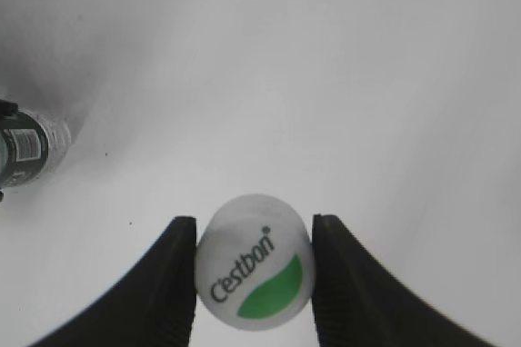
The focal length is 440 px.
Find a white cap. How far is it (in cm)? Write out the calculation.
Location: (255, 262)
Opposite edges: (255, 194), (255, 331)
Apparent size = 331 - 194 = 137 px
Physical size ≈ 3.4 cm
Distance = focal length × physical size / apparent size = 440 × 3.4 / 137 = 10.9 cm
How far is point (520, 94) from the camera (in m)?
0.33
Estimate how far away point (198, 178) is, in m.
0.34
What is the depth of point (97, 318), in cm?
7.4
